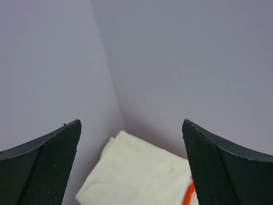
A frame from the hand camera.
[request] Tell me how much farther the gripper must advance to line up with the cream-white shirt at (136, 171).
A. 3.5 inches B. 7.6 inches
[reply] A. 3.5 inches
